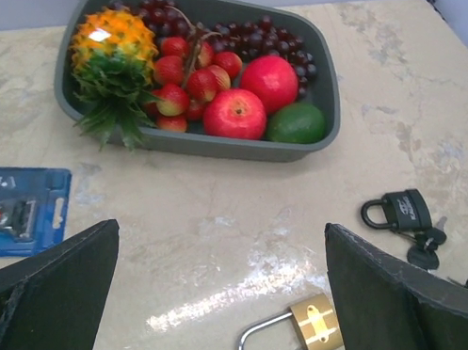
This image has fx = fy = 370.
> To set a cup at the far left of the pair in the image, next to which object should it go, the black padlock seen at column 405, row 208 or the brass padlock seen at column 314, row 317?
The brass padlock
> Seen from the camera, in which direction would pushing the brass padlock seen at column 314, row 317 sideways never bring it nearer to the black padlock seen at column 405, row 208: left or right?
Left
